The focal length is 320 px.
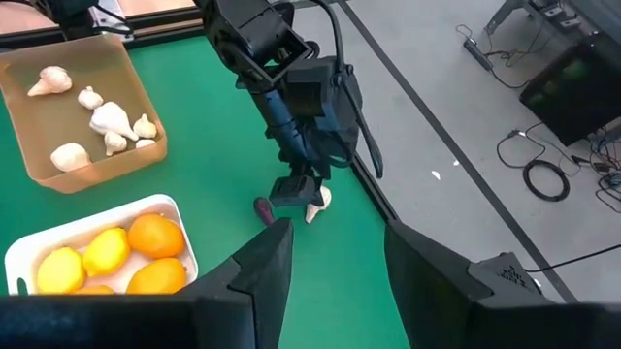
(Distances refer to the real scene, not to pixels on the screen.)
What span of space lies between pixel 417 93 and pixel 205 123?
1.73 metres

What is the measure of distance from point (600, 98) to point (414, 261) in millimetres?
2501

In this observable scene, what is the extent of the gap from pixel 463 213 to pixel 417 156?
0.39 m

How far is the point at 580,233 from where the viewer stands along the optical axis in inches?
70.60

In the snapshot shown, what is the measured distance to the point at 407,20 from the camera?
92.66 inches

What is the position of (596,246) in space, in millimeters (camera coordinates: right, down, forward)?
(1617, 404, 1775)

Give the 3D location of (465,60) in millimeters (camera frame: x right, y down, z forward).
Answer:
(1120, -844, 2289)

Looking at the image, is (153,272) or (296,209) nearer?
(153,272)

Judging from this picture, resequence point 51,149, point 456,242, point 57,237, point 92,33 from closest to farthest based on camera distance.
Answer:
point 57,237, point 51,149, point 92,33, point 456,242

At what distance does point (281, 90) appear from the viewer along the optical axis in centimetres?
35.2

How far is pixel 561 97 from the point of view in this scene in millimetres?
2021

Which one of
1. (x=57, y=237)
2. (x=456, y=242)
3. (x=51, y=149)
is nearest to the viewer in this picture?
(x=57, y=237)

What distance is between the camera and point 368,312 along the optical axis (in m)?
0.51

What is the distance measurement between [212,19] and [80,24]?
0.41 m

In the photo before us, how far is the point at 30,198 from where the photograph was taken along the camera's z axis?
476mm

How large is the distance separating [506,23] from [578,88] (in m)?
0.97

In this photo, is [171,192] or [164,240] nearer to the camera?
[164,240]

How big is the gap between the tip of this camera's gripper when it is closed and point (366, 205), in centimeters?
49.6

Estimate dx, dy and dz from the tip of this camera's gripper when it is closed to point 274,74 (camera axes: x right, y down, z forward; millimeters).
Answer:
(-51, -128, 228)

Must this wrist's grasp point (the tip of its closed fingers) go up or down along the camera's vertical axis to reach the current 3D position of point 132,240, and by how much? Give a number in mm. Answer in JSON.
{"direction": "down", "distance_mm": 72}

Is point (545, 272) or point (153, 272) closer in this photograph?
point (153, 272)

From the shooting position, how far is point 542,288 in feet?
5.17

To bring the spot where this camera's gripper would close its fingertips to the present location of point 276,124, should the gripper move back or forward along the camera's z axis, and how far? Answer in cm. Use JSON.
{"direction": "forward", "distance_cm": 28.0}

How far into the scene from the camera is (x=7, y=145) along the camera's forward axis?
1.655ft

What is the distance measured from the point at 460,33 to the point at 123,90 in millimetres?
2558

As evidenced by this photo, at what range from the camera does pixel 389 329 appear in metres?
0.50

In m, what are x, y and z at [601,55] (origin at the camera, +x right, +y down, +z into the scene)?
(1.655, -0.689, 1.789)
